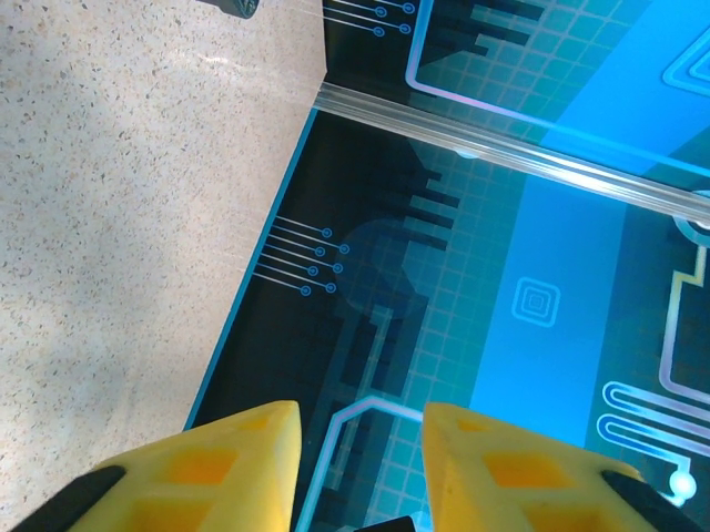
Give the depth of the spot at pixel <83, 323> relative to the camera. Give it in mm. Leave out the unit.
319
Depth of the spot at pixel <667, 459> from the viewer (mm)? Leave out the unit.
679
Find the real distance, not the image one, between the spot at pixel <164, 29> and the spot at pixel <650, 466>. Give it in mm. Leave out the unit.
859
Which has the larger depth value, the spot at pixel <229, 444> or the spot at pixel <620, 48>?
spot at pixel <620, 48>
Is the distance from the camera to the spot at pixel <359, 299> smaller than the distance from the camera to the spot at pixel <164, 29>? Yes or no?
no
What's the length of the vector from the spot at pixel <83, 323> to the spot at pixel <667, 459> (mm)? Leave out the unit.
829
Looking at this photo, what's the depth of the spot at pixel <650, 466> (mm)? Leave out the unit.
676
